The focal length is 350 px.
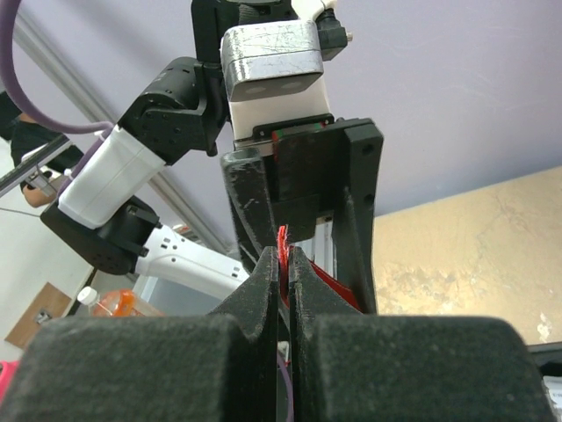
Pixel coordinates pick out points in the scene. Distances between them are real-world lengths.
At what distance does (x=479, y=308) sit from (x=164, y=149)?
48.6 cm

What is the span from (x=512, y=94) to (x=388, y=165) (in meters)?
0.234

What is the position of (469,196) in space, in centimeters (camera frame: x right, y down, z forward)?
(34.9, -3.7, 65.5)

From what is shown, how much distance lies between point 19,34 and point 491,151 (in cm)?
83.3

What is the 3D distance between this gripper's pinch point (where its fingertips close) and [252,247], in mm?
85

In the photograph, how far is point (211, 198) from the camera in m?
0.789

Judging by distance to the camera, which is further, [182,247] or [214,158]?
[214,158]

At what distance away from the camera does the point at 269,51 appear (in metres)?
0.147

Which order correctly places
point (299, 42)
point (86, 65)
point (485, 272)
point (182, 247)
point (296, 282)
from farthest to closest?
point (86, 65) → point (485, 272) → point (182, 247) → point (299, 42) → point (296, 282)

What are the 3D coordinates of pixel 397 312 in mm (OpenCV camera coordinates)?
(182, 159, 566)

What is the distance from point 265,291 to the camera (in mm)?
93

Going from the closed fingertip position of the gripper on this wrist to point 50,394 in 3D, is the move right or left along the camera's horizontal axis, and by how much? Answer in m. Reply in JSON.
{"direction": "left", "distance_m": 0.020}

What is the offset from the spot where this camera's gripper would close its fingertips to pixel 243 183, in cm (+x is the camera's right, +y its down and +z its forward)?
(-2.2, -3.3, 3.5)

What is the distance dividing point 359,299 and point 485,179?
0.592m

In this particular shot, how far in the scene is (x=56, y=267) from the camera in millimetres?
2524

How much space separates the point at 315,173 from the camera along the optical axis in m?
0.216

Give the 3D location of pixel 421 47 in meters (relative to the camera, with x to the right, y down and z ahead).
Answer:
(0.211, -0.263, 0.532)

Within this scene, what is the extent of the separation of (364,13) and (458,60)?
0.169 metres

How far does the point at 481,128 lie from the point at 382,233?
26.1 centimetres

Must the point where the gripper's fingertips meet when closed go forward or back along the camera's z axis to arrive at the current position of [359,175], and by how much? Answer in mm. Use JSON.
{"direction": "forward", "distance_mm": 53}

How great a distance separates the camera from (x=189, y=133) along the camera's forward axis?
10.78 inches

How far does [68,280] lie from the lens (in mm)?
2577

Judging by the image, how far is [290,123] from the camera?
19.8cm

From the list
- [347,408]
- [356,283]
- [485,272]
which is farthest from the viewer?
[485,272]

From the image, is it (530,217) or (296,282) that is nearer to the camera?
(296,282)

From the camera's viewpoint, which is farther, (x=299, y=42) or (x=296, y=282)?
(x=299, y=42)

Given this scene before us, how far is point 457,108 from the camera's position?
23.35 inches
